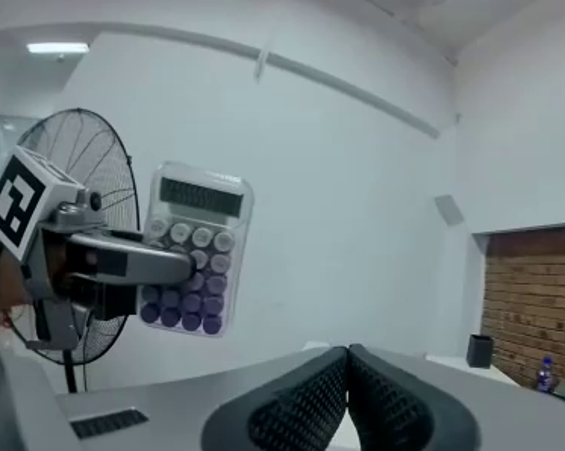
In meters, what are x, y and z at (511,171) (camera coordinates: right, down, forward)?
(1.477, -0.382, 1.011)

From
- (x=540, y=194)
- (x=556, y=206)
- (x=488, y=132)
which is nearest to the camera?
(x=556, y=206)

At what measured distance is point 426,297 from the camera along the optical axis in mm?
1331

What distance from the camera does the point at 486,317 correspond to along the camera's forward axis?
113.8 centimetres

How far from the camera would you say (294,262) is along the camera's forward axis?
3.998ft

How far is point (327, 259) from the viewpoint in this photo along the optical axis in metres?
1.251

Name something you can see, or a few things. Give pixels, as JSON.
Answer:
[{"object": "pale calculator", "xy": [196, 251]}]

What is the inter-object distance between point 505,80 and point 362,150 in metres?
1.363

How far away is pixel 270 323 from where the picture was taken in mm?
1155

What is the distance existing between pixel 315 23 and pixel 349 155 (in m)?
1.097

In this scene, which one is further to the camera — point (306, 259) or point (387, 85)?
point (387, 85)

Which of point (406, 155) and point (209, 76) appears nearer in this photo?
point (209, 76)

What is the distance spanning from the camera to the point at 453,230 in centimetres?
138.6

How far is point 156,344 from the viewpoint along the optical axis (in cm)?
103.8

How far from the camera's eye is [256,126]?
4.210 ft

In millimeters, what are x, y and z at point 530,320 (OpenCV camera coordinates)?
(1479, 606, 811)

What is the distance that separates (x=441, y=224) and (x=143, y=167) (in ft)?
6.392

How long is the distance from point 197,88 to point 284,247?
1.044m
